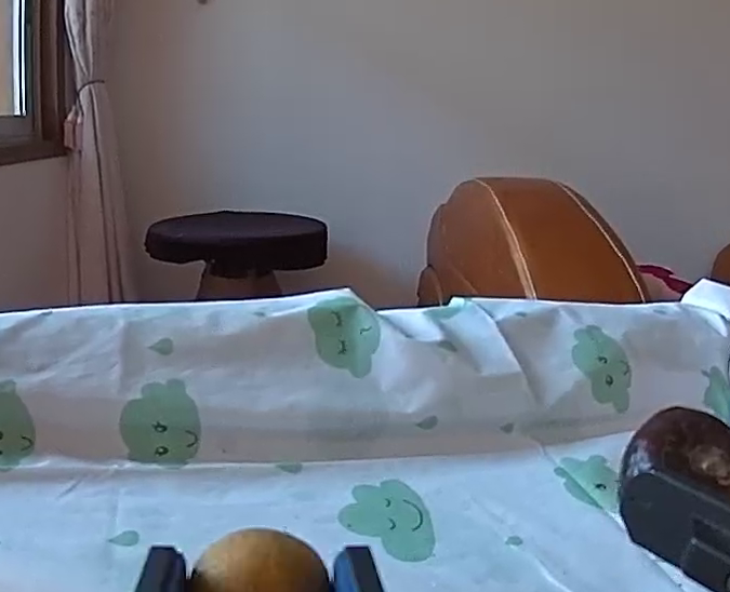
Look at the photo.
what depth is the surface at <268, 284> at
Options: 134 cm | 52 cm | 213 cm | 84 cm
213 cm
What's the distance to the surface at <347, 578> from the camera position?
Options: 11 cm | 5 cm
11 cm
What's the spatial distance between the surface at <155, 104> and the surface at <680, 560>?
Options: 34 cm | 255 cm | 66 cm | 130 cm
255 cm
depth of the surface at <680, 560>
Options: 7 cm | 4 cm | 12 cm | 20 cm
12 cm
